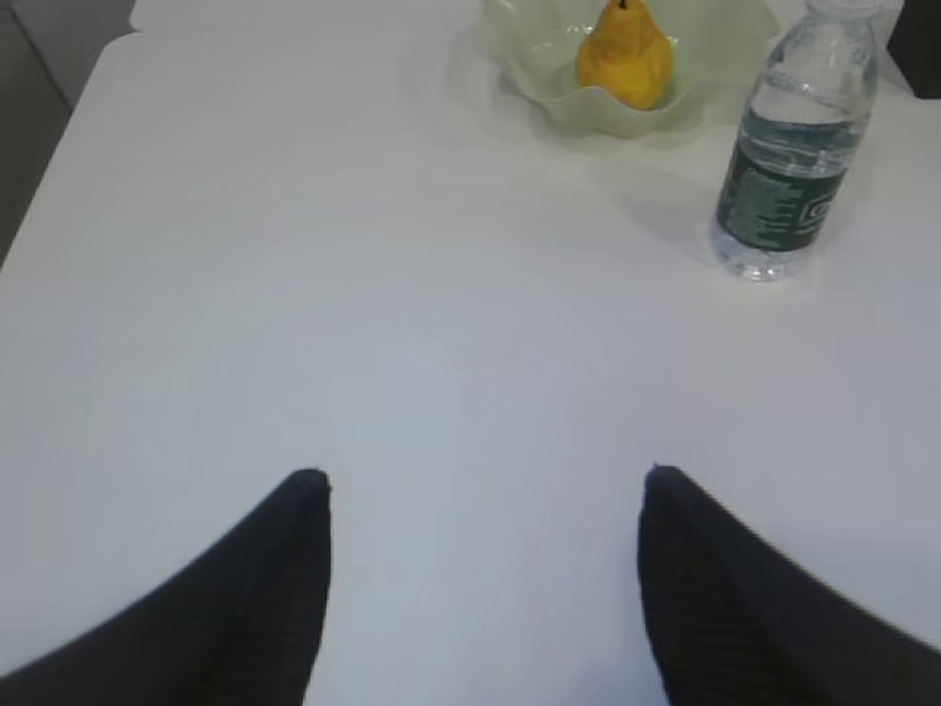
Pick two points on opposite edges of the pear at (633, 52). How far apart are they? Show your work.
Actual size ~ 6.1 cm
Opposite edges: (590, 33), (671, 69)
Apparent size = sqrt((671 - 590)**2 + (69 - 33)**2) = 89 px
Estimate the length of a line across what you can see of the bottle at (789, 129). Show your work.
Actual size ~ 5.6 cm
Opposite edges: (745, 110), (852, 157)
Apparent size = sqrt((852 - 745)**2 + (157 - 110)**2) = 117 px
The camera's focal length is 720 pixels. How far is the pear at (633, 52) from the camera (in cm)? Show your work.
Distance from the camera = focal length * actual size / apparent size = 720 * 6.1 / 89 = 49.3 cm
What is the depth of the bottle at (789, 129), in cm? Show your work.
Distance from the camera = focal length * actual size / apparent size = 720 * 5.6 / 117 = 34.5 cm
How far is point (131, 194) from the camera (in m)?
0.488
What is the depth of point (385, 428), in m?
0.370
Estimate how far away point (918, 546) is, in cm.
32.4
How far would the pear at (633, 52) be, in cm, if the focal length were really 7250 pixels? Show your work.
Distance from the camera = focal length * actual size / apparent size = 7250 * 6.1 / 89 = 496.9 cm
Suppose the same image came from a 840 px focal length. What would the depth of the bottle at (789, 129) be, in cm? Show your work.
Distance from the camera = focal length * actual size / apparent size = 840 * 5.6 / 117 = 40.2 cm
